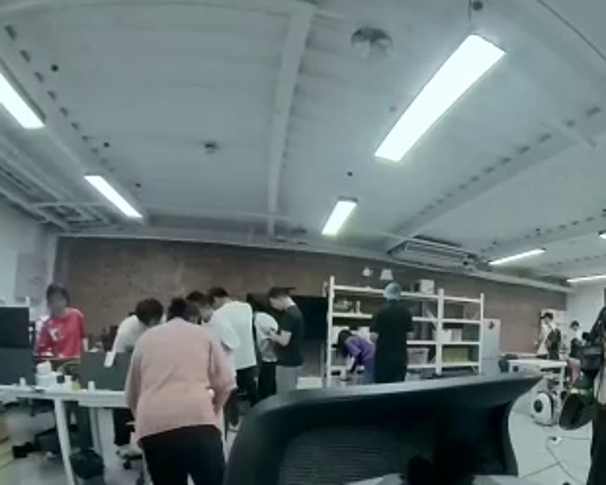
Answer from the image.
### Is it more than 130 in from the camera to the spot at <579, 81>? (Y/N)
N

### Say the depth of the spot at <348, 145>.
I'd estimate 2.959 m.

